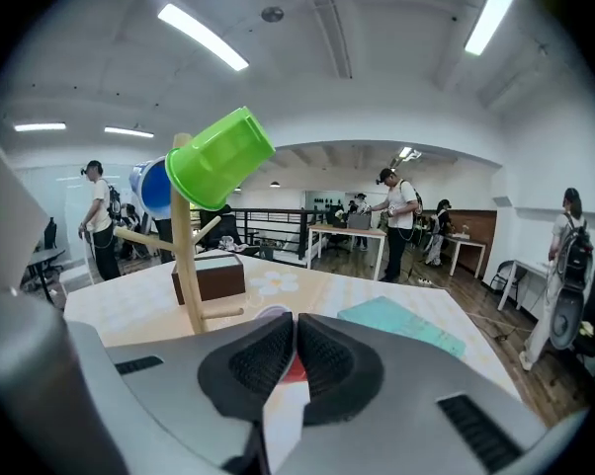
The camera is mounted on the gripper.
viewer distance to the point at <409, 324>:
0.259 metres
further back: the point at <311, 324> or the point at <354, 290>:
the point at <354, 290>
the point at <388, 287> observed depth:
0.495 metres
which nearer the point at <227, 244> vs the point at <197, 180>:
the point at <197, 180>
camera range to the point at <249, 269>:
0.628 metres
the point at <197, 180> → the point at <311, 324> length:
0.133 metres
